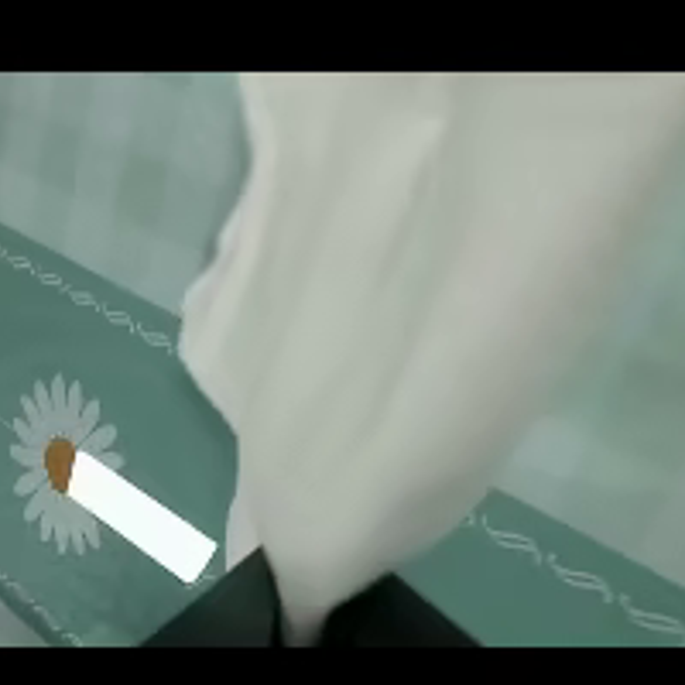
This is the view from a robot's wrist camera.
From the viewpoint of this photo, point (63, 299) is 512mm away.
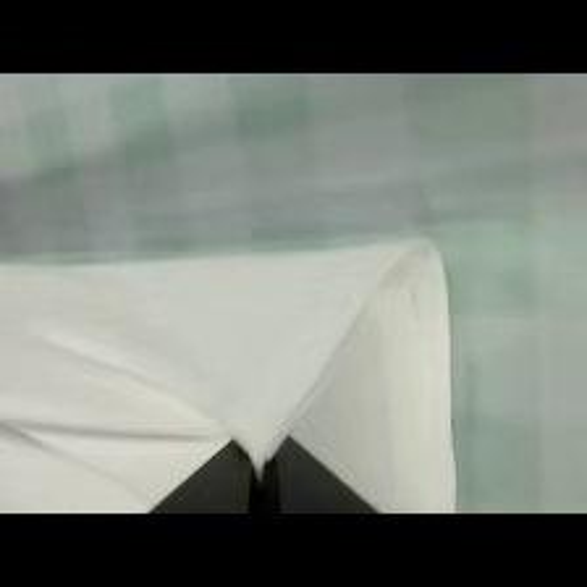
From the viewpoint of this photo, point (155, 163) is 297mm away.
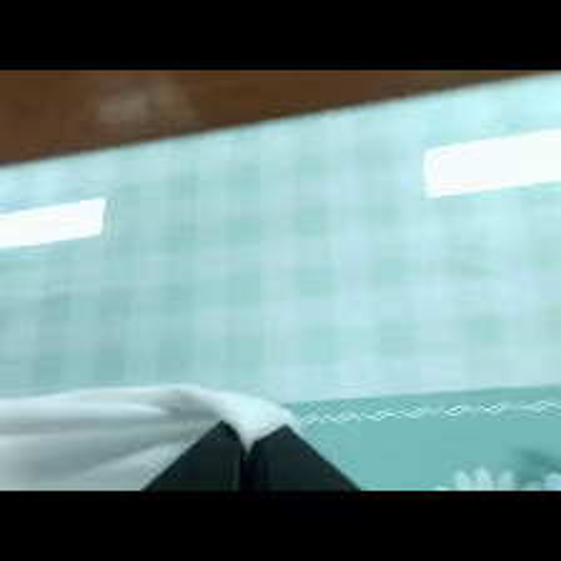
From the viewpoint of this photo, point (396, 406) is 549mm away.
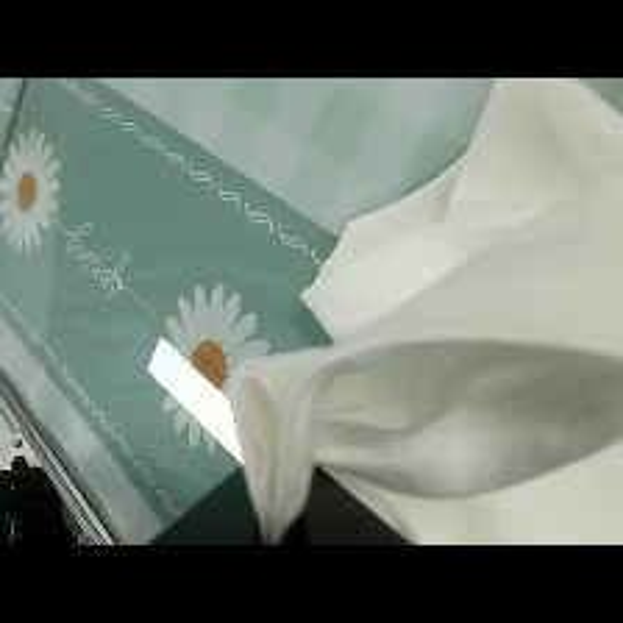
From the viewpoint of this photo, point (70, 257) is 591mm away.
